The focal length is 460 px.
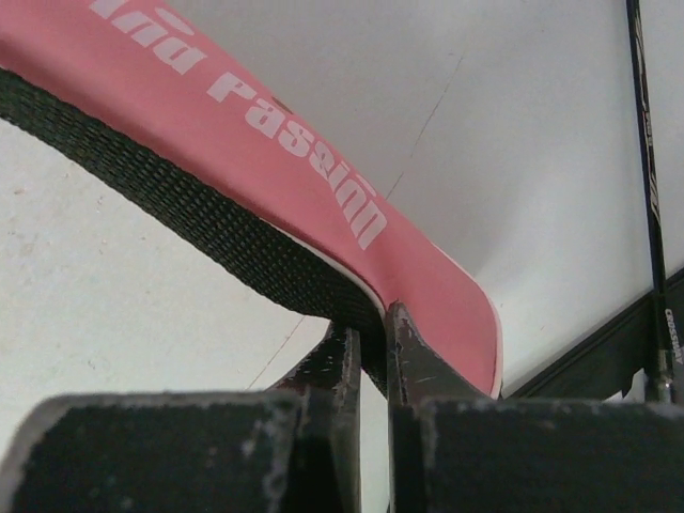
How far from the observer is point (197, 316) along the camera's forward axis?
22.8cm

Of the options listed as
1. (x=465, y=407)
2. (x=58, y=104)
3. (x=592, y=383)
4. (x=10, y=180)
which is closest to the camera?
(x=465, y=407)

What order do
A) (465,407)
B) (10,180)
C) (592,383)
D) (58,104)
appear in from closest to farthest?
(465,407), (58,104), (10,180), (592,383)

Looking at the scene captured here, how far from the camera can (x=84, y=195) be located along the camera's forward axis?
0.710 feet

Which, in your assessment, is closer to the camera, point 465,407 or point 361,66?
point 465,407

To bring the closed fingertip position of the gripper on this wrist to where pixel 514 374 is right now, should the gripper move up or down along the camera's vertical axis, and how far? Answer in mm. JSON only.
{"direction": "down", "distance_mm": 50}

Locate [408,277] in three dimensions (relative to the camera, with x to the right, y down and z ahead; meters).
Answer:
(0.023, 0.007, 0.157)

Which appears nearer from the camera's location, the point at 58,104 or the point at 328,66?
the point at 58,104

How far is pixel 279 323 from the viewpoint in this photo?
0.234 meters

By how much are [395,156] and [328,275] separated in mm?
130

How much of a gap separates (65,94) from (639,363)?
309 millimetres

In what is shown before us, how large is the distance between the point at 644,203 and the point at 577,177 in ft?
0.168

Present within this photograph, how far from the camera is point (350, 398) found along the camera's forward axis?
0.079m

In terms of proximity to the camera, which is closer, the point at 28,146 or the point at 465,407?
the point at 465,407

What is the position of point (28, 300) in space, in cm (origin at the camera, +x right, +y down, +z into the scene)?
(-13.9, 2.0, 21.5)

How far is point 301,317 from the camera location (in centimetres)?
23.6

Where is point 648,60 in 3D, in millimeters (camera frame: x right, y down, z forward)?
(187, -120, 264)

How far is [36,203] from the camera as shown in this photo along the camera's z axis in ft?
0.700

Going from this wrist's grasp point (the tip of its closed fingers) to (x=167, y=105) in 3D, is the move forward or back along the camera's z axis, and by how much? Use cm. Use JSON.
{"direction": "back", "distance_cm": 2.0}

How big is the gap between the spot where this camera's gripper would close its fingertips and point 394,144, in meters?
0.120

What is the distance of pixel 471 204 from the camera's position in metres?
0.250

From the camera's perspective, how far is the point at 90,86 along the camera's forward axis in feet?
0.393

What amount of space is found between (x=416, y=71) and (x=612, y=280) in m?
0.171

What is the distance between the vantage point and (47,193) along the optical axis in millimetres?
214

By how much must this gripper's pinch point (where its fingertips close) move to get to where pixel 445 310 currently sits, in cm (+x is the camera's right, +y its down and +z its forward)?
(2.7, 0.2, 2.2)

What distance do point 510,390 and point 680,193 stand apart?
0.545 ft

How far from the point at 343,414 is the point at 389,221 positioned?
103 mm
